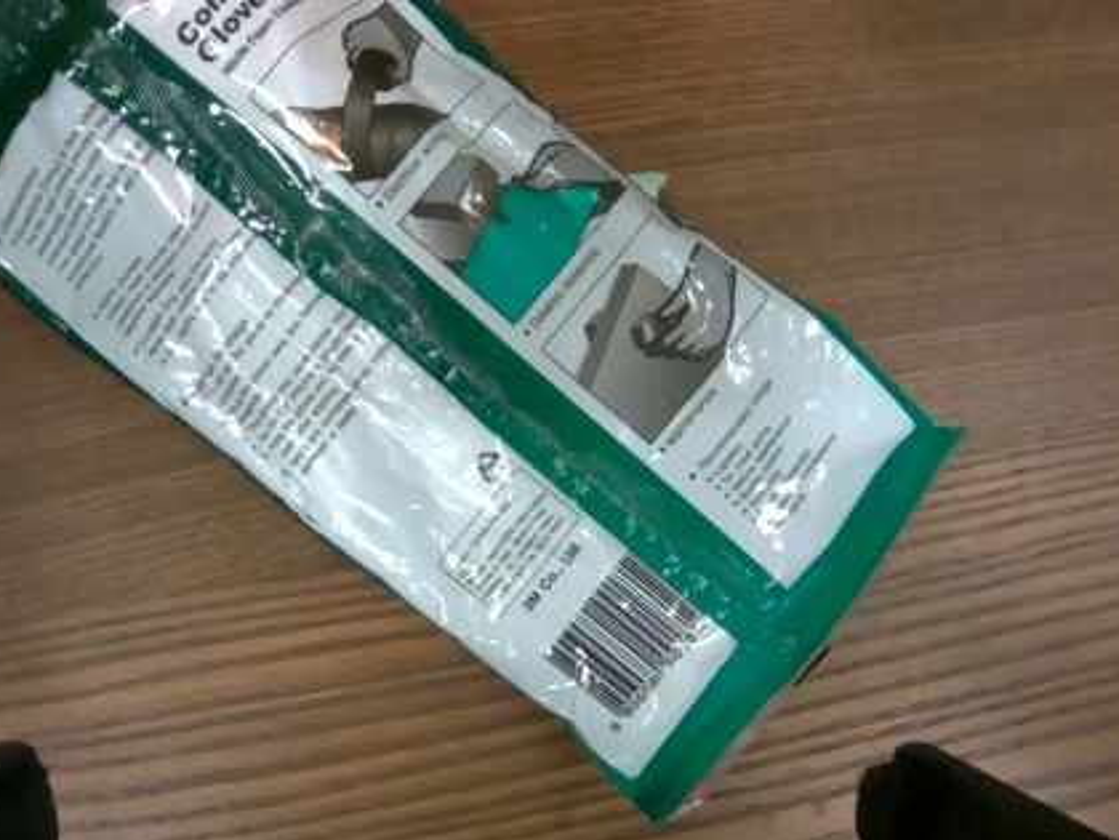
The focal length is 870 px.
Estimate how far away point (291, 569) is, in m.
0.253
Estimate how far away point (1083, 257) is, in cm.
29.6
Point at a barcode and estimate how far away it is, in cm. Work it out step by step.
Position in the image: (624, 638)
Endpoints: (586, 689), (668, 586)
Size in pixels = √((668 − 586)² + (689 − 586)²) = 132 px
True size ≈ 3.5 cm
Depth = focal length × true size ÷ size in pixels = 870 × 3.5 ÷ 132 = 23.1 cm
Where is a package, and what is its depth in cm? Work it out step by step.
Position in the image: (595, 444)
Endpoints: (262, 480), (556, 121)
Size in pixels = √((556 − 262)² + (480 − 121)²) = 464 px
True size ≈ 12.1 cm
Depth = focal length × true size ÷ size in pixels = 870 × 12.1 ÷ 464 = 22.7 cm
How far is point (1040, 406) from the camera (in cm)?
29.0
